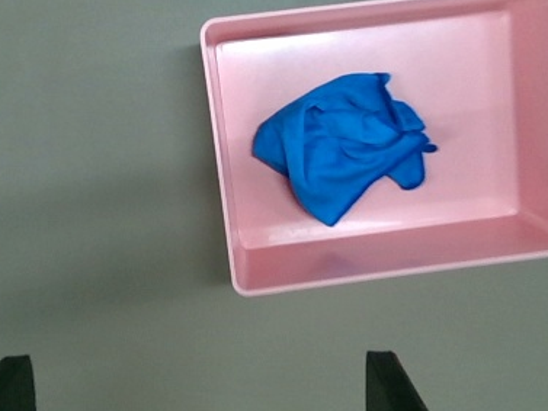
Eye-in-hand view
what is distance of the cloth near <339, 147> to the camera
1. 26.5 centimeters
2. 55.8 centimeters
2
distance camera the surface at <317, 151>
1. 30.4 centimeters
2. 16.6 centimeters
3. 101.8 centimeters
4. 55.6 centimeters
4
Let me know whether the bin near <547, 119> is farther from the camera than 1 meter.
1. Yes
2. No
2
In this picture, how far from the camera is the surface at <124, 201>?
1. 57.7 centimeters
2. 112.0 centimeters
1
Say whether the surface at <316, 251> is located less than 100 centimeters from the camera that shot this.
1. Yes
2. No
1
